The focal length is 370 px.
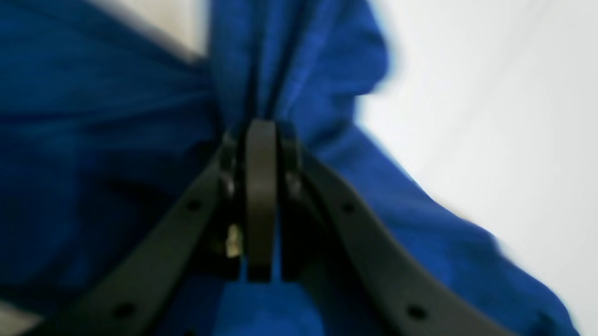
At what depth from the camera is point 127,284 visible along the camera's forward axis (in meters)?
0.059

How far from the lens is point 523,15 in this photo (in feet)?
0.692

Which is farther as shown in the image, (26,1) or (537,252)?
(537,252)

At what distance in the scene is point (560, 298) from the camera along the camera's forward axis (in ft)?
0.810

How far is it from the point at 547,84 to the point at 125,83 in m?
0.227

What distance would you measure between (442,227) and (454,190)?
2.4cm

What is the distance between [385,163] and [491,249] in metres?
0.086

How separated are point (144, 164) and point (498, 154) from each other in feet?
0.640

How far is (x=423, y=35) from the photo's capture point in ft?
0.662

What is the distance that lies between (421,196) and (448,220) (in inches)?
0.86

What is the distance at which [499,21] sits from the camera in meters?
0.209

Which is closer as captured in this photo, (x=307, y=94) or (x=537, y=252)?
(x=307, y=94)

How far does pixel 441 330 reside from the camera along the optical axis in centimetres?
5.4

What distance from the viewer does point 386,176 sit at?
7.89 inches

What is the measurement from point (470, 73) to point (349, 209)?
0.163 m

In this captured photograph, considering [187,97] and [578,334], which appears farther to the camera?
[578,334]

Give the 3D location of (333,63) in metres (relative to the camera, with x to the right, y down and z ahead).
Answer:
(0.016, -0.049, 0.177)

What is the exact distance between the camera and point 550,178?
0.234m

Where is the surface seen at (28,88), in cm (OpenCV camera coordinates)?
(-11.7, -3.5, 15.0)

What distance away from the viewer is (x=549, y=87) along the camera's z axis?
0.222 meters

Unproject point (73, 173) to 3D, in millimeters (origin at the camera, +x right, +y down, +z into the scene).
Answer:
(-102, 2, 158)
